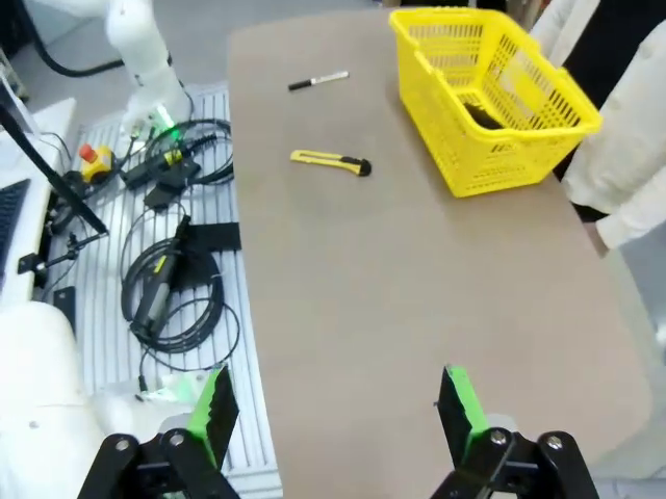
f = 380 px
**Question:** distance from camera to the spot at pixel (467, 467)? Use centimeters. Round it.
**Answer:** Estimated at 8 centimeters.

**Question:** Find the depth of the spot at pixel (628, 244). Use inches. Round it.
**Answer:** It's roughly 63 inches from the lens.

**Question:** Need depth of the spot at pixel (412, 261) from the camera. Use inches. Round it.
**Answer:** The camera is 22 inches from the spot at pixel (412, 261).

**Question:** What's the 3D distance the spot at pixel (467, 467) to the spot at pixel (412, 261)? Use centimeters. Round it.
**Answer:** It's about 49 centimeters.

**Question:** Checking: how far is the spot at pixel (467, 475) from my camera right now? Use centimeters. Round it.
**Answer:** I'd estimate 7 centimeters.

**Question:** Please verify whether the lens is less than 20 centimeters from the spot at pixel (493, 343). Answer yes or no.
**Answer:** no

